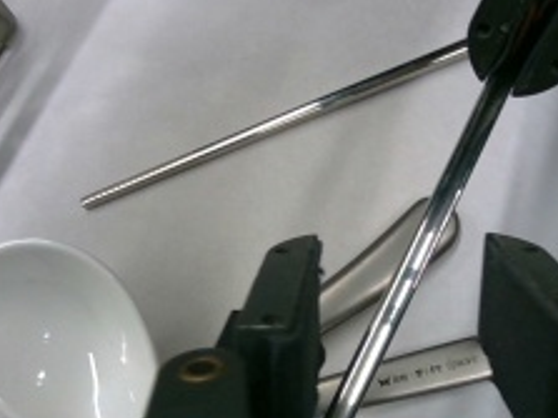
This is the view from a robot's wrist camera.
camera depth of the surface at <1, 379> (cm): 14.0
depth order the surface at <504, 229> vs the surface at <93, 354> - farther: surface at <504, 229>
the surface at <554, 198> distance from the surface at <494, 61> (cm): 8.3
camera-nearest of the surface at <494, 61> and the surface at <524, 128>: surface at <494, 61>
